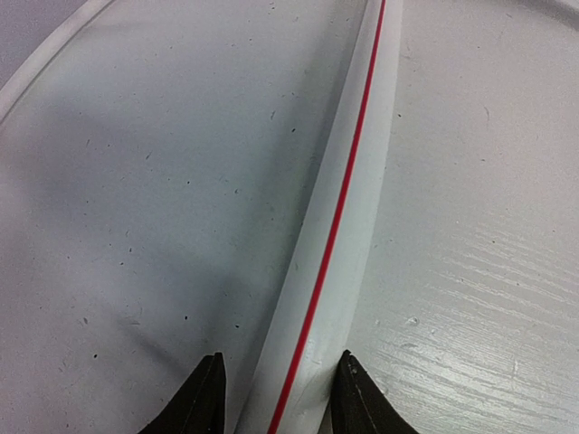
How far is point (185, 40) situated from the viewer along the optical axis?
0.218m

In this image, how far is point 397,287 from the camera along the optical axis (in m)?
0.107

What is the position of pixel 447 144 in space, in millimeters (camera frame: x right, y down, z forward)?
(79, -32, 131)

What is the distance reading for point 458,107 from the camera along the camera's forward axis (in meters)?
0.140

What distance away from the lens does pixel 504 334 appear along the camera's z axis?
3.53 inches

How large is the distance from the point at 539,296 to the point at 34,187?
29.9 centimetres

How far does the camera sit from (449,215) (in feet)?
0.379

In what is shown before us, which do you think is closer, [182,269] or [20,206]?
[182,269]

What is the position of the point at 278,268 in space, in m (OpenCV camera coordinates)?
(-0.002, 0.022, 0.120)

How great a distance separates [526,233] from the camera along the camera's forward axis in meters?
0.104

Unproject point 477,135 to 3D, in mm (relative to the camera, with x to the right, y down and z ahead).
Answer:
(98, -38, 130)

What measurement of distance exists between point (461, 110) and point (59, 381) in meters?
0.248

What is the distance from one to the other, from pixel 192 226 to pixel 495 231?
0.133m

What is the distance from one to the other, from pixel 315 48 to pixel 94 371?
22.0 centimetres

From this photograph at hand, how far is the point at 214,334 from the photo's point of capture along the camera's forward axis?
11.1 cm

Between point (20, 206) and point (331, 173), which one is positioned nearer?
point (331, 173)

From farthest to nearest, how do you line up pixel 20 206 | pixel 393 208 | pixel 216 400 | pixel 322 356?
pixel 20 206, pixel 393 208, pixel 322 356, pixel 216 400

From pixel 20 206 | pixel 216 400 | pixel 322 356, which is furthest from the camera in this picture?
pixel 20 206

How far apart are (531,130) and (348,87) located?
0.351ft

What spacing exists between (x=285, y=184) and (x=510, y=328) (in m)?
0.113

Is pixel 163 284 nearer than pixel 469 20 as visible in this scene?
Yes

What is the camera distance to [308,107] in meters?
0.156

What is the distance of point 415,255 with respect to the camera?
111 millimetres
